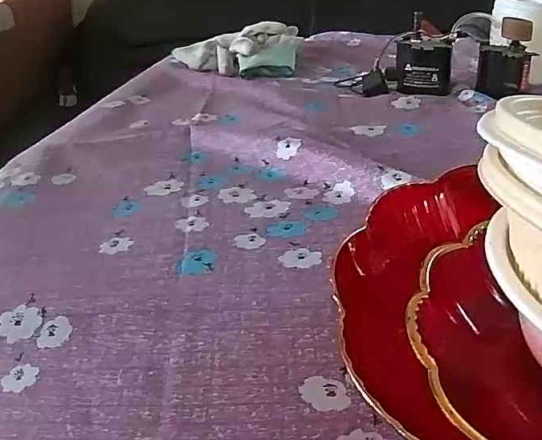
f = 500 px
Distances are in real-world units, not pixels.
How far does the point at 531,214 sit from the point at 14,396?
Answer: Around 212 millimeters.
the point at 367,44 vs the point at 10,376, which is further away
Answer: I'd go with the point at 367,44.
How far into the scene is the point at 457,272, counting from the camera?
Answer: That's 194 millimeters.
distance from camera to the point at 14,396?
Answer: Its depth is about 188 millimeters.
